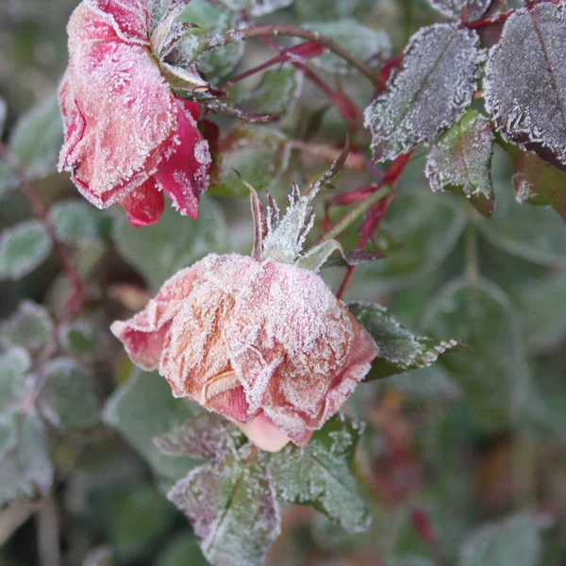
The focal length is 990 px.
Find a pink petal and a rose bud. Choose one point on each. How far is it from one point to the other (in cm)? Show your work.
Pink petal: at (185, 166), depth ≈ 22.9 cm
Rose bud: at (257, 334), depth ≈ 21.0 cm
Offset in the image plane ≈ 4.2 cm
Depth offset = 22.9 - 21.0 = 1.9 cm
Total distance = √(offset in the image plane² + depth offset²) = √(4.2² + 1.9²) = 4.6 cm
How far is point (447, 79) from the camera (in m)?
0.238
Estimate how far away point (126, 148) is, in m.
0.215
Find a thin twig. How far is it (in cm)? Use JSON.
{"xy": [291, 33], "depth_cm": 23.6}
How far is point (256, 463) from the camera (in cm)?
25.6
